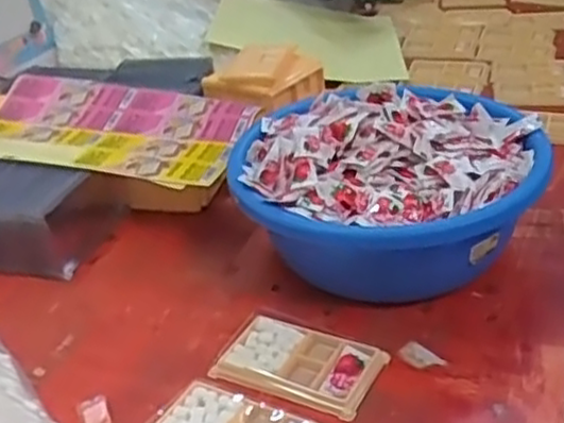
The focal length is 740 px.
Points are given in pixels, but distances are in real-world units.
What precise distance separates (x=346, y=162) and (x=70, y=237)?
1.030 feet

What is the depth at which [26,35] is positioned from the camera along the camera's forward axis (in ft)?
3.901

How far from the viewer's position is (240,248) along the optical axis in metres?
0.840

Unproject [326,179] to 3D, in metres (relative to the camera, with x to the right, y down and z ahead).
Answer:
(0.043, -0.031, 0.702)

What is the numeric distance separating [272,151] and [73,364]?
26.6cm

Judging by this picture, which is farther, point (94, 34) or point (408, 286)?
point (94, 34)

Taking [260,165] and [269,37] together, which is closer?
[260,165]

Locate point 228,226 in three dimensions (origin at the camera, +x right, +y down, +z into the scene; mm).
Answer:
(-60, 18, 877)

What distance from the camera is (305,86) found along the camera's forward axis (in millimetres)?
1086

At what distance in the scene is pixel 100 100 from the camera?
3.165ft

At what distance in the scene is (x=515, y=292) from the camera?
2.347ft

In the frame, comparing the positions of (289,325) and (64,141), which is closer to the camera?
(289,325)

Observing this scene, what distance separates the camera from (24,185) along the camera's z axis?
34.37 inches

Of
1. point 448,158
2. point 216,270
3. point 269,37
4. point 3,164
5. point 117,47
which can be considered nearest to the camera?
point 448,158

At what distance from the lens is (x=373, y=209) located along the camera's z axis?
0.673 meters

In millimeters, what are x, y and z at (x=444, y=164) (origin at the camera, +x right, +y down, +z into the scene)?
(159, -46, 711)

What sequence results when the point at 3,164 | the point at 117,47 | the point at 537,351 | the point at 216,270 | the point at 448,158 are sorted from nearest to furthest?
the point at 537,351
the point at 448,158
the point at 216,270
the point at 3,164
the point at 117,47

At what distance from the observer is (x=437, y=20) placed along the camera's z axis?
1.434 m

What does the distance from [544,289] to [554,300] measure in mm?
18

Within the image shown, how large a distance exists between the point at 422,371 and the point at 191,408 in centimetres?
19.6

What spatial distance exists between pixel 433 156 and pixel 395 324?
173mm

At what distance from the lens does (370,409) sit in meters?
0.614

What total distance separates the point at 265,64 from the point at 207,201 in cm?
25.0
